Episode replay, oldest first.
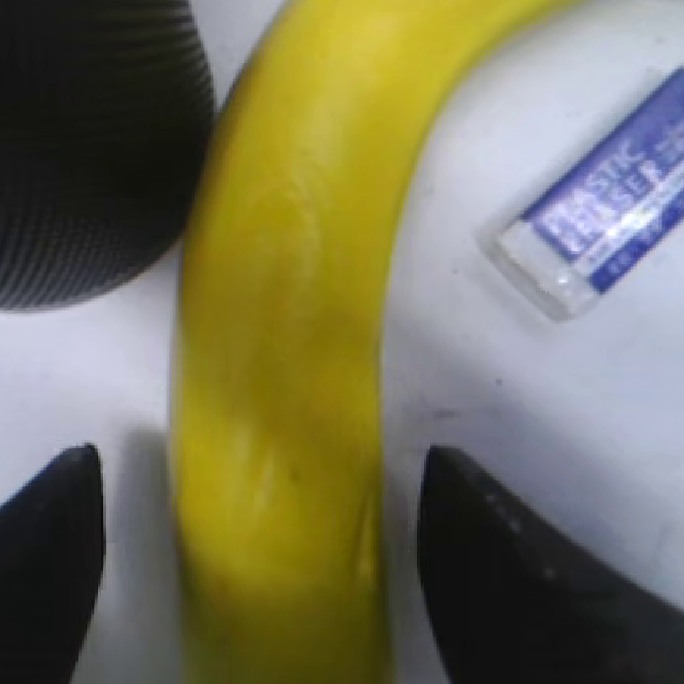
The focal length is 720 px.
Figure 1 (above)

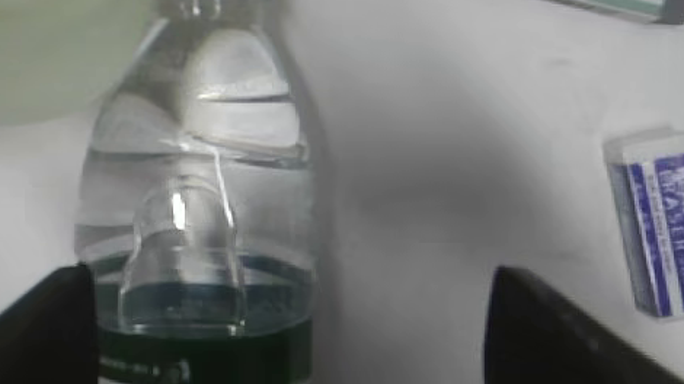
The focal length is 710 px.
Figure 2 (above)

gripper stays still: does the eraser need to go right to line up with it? nope
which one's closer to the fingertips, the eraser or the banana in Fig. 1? the banana
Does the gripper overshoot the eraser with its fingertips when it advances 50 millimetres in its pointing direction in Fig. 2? nope
